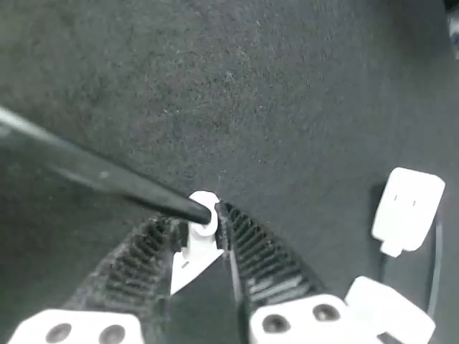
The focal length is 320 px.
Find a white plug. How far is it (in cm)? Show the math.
Pixel: (412, 196)
Edge pixels: (390, 255), (420, 172)
Size in the image = sqrt((420 - 390)**2 + (255 - 172)**2) = 88 px
True size ~ 5.9 cm
Depth = focal length * true size / size in the image = 320 * 5.9 / 88 = 21.5 cm
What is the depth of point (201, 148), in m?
0.181
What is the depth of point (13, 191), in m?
0.144
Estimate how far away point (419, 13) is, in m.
0.270
